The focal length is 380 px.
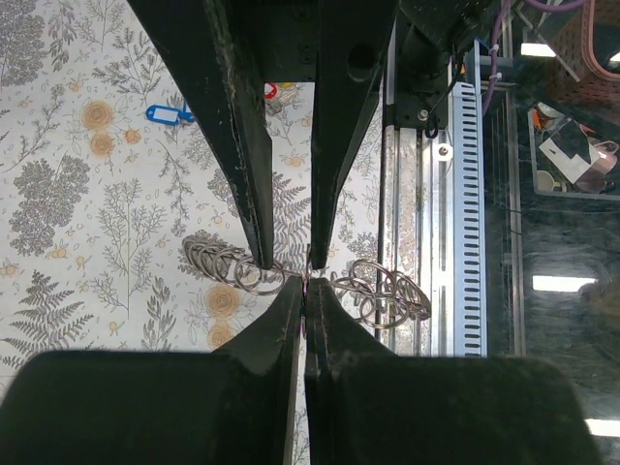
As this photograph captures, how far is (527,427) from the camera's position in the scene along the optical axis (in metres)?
0.03

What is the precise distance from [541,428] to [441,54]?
50.9 cm

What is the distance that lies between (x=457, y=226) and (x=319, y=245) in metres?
0.38

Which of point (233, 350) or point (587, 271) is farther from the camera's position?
point (587, 271)

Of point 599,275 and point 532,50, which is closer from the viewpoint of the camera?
point 599,275

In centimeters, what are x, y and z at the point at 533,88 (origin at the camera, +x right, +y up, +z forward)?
(30.7, 20.6, 51.7)

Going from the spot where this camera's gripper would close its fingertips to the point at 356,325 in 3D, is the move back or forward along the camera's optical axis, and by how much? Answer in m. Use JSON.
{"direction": "back", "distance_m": 0.056}

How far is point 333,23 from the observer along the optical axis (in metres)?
0.09

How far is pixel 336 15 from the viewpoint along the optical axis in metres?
0.09

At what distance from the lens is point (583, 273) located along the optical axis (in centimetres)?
46.5

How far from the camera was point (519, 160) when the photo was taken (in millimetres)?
492

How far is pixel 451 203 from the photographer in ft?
1.56

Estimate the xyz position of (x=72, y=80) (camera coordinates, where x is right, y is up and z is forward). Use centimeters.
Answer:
(-31.3, 20.4, 48.5)

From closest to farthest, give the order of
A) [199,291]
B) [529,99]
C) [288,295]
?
[288,295]
[199,291]
[529,99]

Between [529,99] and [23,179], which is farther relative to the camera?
[529,99]

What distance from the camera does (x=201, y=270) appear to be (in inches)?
17.18

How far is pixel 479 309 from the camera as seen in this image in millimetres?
452

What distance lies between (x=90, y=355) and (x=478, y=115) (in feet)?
1.82

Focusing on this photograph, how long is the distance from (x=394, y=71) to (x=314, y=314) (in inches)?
19.04

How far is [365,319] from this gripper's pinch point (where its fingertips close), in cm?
30.8

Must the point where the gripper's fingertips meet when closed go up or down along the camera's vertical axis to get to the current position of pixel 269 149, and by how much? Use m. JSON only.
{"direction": "up", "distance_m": 0.053}

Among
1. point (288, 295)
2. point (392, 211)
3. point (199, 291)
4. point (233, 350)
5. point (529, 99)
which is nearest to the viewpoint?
point (233, 350)

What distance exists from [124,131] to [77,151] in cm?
6.3

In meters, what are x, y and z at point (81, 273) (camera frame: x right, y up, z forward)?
(-0.271, -0.043, 0.439)

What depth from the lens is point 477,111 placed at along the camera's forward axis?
1.647ft

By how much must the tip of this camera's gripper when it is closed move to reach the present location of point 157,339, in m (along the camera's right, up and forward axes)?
(-0.174, -0.098, 0.280)

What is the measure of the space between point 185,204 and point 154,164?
2.64 inches
